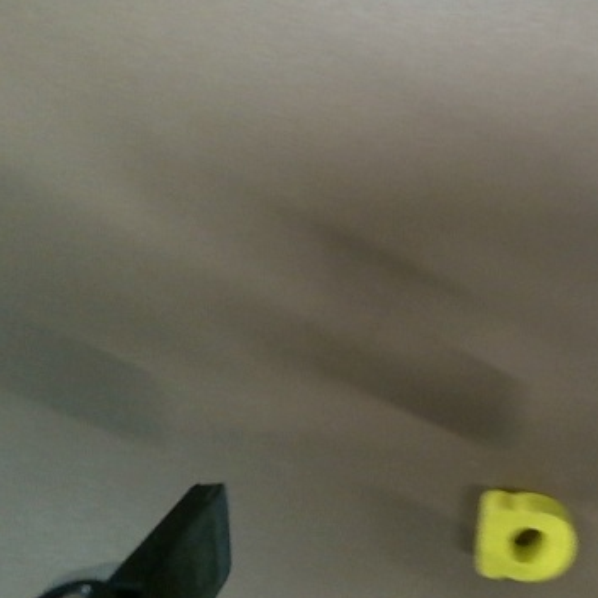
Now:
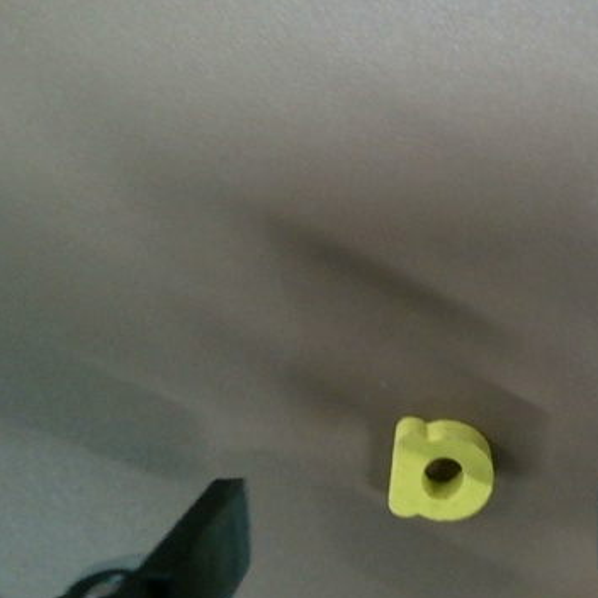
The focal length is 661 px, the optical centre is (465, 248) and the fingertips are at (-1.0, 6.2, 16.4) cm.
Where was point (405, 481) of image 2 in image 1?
[492, 547]
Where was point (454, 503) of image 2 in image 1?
[536, 566]
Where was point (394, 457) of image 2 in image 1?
[481, 525]
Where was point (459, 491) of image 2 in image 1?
[541, 556]
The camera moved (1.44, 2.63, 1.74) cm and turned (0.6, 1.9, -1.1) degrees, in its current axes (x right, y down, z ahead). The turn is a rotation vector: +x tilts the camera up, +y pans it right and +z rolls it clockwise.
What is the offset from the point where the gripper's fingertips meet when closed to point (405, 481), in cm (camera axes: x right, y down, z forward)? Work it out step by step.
Match in image 1: (492, 547)
Lens distortion: small
With the camera's turn undone = (492, 547) rotated by (-0.6, -1.9, 1.1) degrees = (464, 555)
Disparity in y = 555 - 481 = 74 px
Pixels from centre = 555 - 248 = 307 px
Depth = (focal length * move down - pixels from centre * move ahead) / disparity = (661 * 2.63 - 307 * 1.74) / 74 = (1738.43 - 534.18) / 74 = 1204.25 / 74 = 16.3 cm
Right of the camera = (x - centre x) * depth / focal length = (405 - 465) * 16.3 / 661 = -1.5 cm
Down from the camera = (y - centre y) * depth / focal length = (481 - 248) * 16.3 / 661 = 5.7 cm
From the fingertips = (right, down, depth) - fingertips = (-1.5, 5.7, 16.3) - (-1.0, 6.2, 16.4) = (-0.5, -0.5, -0.1) cm
Between the fingers? yes
